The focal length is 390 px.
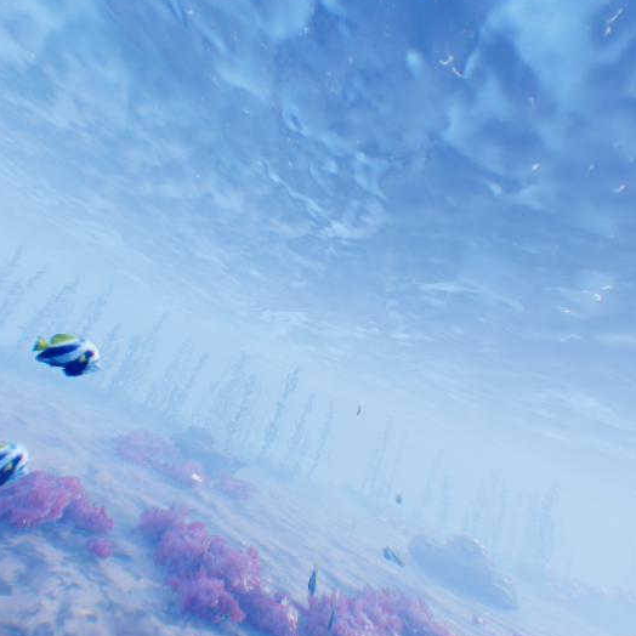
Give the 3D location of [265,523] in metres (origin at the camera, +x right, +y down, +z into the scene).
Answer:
(-2.00, 7.64, 15.08)

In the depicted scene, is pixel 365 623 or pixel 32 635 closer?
pixel 32 635

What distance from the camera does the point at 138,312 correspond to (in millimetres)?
77167

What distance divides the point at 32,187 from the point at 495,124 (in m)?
35.0

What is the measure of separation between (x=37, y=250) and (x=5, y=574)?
65.3 m

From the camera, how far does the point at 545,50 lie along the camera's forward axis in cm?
828

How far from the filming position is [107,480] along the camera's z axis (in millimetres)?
11938

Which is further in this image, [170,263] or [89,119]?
[170,263]

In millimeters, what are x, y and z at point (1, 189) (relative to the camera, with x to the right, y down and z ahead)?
(-29223, -11937, 34405)

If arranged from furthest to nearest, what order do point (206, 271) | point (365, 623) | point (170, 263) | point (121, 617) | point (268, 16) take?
1. point (170, 263)
2. point (206, 271)
3. point (268, 16)
4. point (365, 623)
5. point (121, 617)

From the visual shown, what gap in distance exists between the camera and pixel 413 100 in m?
10.6

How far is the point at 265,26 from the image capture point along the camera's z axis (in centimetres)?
1007

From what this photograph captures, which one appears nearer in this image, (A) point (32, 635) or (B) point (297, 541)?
(A) point (32, 635)

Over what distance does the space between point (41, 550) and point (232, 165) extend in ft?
48.6

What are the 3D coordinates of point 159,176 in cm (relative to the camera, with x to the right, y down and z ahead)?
(-862, -776, 2042)

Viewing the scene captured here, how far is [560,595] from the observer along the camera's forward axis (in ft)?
91.3

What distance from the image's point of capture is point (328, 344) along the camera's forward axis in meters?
40.5

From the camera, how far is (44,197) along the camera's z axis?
3154 centimetres

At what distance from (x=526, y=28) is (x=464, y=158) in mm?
4012

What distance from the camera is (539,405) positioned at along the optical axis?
32354mm

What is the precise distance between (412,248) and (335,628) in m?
14.0

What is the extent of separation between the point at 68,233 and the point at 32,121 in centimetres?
2260

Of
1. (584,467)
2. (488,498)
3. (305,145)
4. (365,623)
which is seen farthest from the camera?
(584,467)
